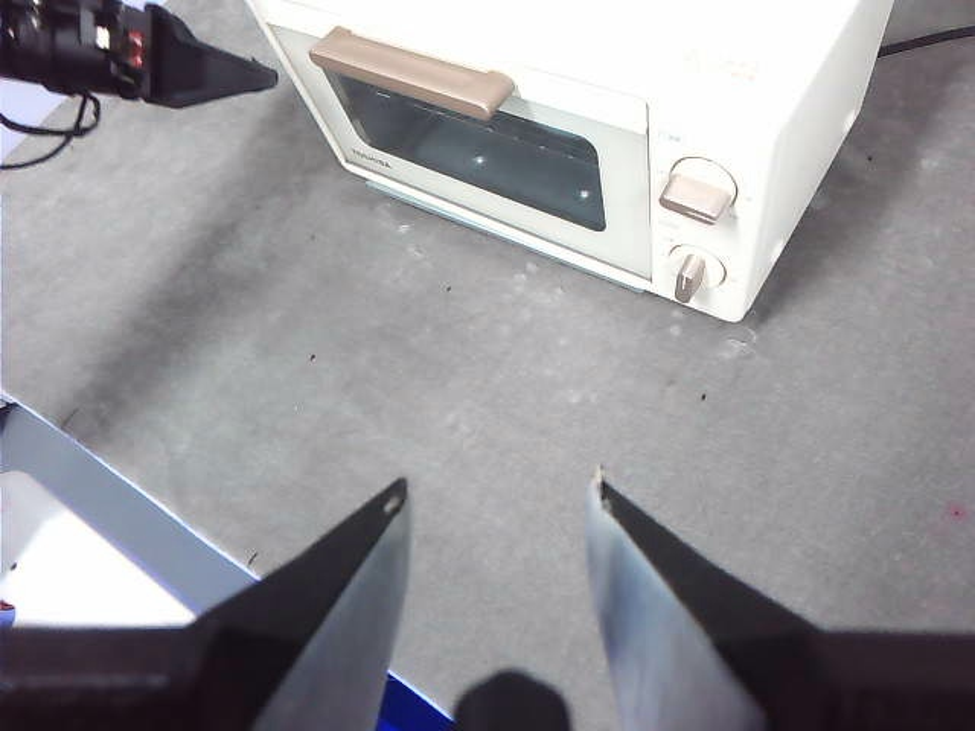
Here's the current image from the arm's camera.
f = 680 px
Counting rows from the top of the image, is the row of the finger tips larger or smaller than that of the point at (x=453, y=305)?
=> The row number is larger for the finger tips.
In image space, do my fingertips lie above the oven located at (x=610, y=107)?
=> No.
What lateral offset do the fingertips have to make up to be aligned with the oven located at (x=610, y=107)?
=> It's 5.7 centimetres to the right.
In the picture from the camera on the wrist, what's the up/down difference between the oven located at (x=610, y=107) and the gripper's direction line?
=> I'd say 6.7 centimetres up.
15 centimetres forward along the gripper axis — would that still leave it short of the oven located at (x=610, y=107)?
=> Yes
